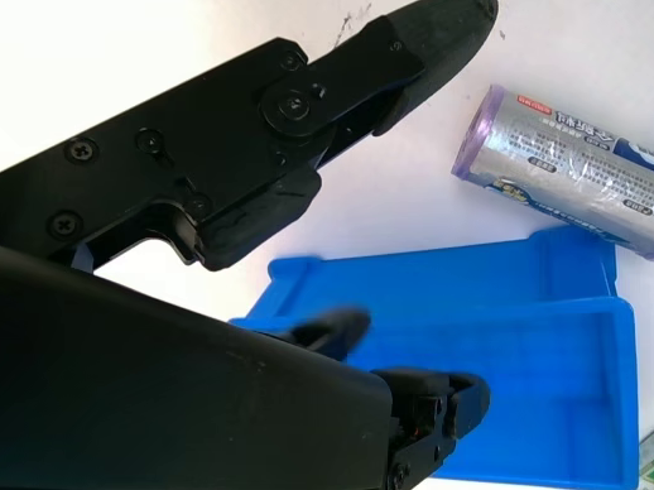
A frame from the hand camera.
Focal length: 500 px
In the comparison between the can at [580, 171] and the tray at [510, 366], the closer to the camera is the can.
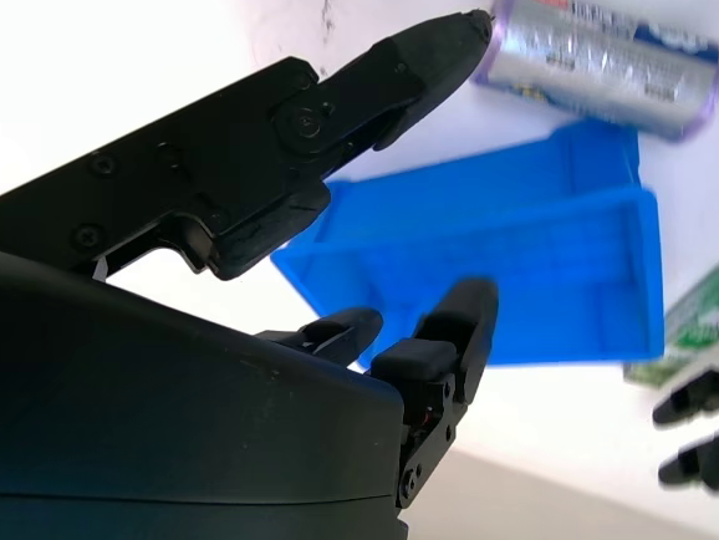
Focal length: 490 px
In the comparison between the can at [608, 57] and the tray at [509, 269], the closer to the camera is the can.
